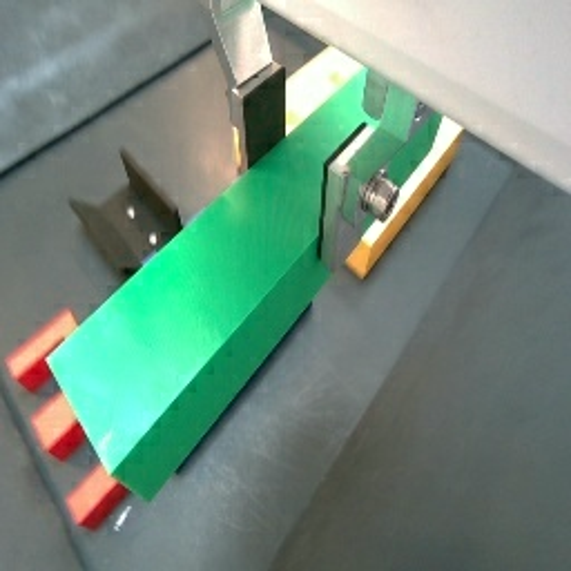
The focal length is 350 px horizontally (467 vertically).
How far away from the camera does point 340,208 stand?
11.1 cm

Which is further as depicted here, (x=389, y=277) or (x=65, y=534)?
(x=389, y=277)

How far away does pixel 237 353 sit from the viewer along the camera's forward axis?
0.377ft

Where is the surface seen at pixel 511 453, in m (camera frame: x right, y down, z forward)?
(0.157, 0.085, 0.232)

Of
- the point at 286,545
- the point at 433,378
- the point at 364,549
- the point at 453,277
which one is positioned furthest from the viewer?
the point at 453,277

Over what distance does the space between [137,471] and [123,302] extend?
40 millimetres

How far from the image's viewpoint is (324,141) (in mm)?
150

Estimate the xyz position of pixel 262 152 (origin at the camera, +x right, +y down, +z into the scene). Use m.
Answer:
(-0.007, -0.042, 0.146)

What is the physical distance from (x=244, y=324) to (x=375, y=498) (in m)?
0.219

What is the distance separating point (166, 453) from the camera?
0.107 m

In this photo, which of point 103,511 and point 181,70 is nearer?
point 103,511

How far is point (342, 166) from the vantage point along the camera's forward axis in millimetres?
105

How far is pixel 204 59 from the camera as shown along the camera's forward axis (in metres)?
0.643

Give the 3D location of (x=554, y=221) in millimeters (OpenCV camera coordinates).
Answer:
(293, -51, 367)

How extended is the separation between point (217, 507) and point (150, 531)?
61mm

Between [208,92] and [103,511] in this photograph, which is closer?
[103,511]

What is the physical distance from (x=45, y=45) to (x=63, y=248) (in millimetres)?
263

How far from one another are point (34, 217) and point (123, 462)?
0.492 metres

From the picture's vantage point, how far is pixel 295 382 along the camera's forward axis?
0.373 m

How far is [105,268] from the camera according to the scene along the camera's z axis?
43.7 cm

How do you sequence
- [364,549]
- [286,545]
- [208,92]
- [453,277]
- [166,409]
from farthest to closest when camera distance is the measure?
[208,92]
[453,277]
[286,545]
[364,549]
[166,409]

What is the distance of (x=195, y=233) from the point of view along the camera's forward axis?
12.7 cm

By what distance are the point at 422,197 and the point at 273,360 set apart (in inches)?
10.48
